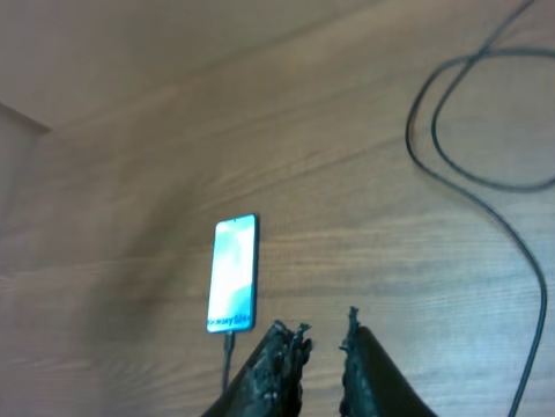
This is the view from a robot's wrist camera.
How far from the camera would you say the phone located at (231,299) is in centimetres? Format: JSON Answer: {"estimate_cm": 50}
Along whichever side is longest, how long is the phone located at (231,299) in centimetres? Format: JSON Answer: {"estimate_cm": 16}
